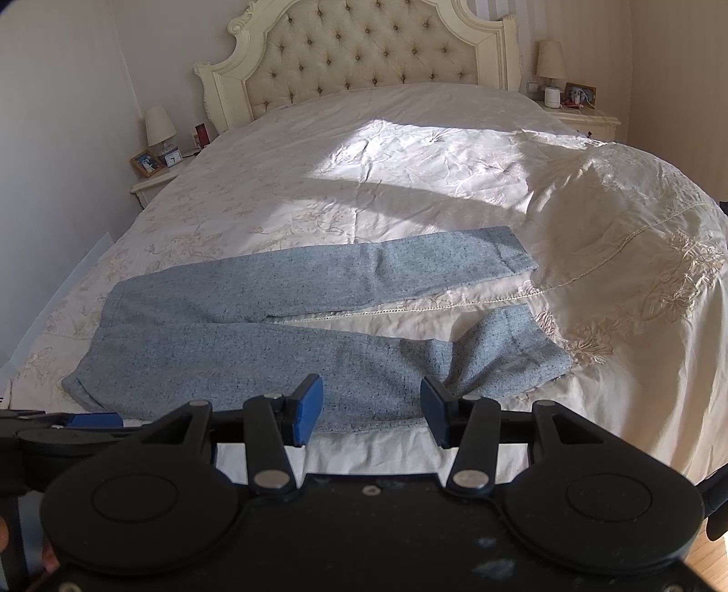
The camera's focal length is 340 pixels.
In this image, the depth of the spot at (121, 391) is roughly 43.1 centimeters.
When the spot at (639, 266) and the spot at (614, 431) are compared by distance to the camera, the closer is the spot at (614, 431).
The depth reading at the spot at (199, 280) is 62.7 centimeters.
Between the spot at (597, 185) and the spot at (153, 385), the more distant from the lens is the spot at (597, 185).
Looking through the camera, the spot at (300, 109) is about 153.3 centimeters away.
